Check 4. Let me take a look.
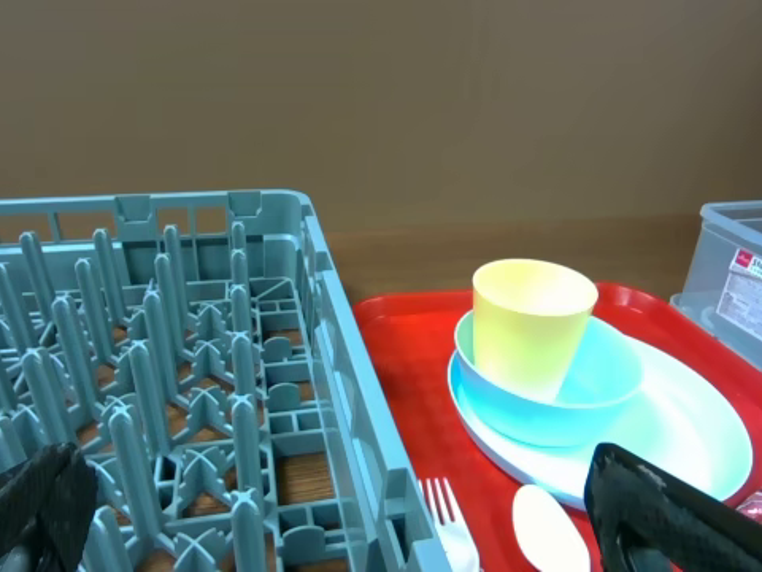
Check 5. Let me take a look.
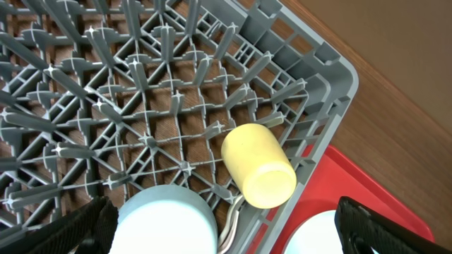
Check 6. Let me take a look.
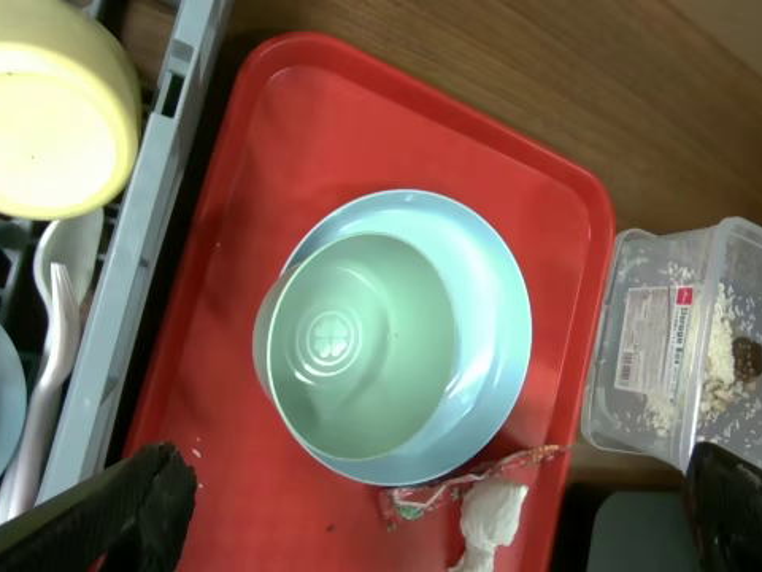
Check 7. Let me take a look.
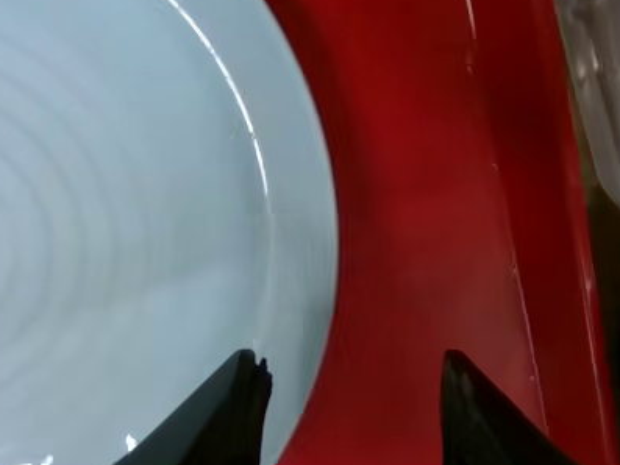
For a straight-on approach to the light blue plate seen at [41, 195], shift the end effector 70 mm to the left and 22 mm up.
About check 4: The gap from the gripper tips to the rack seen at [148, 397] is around 228 mm.
